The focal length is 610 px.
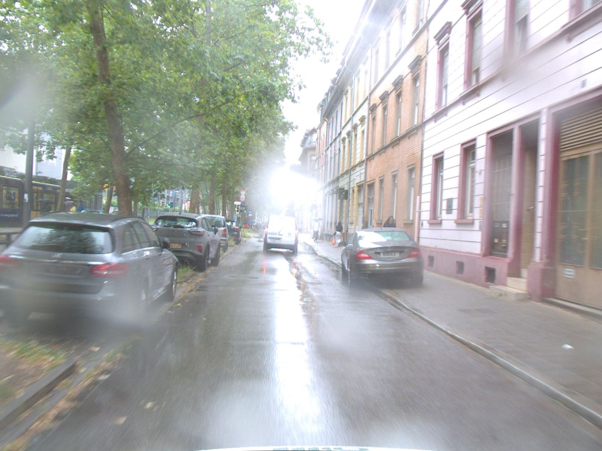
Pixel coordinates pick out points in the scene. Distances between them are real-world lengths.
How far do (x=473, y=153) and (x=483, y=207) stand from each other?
7.25ft

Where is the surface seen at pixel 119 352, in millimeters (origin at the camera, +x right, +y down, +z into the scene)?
(-2030, 1355, 6748)

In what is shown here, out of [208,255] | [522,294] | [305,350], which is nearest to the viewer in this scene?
[305,350]

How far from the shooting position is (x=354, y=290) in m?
14.4

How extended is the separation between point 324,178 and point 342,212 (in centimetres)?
1305

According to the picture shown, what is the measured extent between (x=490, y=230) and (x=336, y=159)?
110ft

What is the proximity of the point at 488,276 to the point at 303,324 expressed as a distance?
6454mm

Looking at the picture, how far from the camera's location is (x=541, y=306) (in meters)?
10.6

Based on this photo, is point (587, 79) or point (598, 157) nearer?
point (587, 79)

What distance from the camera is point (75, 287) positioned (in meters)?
7.19

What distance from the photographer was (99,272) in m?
7.19

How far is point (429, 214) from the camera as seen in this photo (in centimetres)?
1963

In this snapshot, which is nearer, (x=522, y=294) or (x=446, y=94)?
(x=522, y=294)

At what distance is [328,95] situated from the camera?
58059 millimetres

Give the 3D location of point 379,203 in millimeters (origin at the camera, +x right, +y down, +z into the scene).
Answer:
(3702, -972, 28722)

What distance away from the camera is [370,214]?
32.3 metres

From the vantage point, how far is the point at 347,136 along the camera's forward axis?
40.6 metres

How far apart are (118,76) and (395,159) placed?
13085 millimetres

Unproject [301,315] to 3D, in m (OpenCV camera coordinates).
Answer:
(0.01, 1.38, 9.76)

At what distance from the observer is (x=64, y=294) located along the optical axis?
23.6 ft

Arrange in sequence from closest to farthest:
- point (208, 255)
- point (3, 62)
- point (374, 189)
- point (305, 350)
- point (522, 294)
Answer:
point (3, 62) → point (305, 350) → point (522, 294) → point (208, 255) → point (374, 189)

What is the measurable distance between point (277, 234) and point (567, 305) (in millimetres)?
20589

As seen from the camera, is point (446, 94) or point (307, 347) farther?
point (446, 94)
